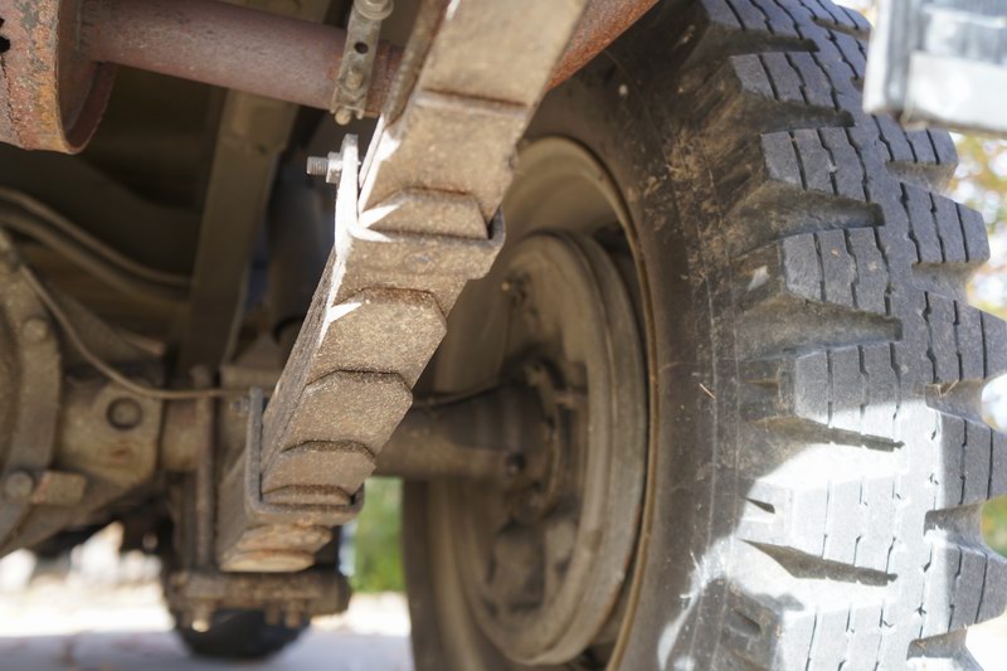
[request] Can u tell how long the wheel rim seen at column 589, row 433 is
[reply] Roughly 0.48 m.
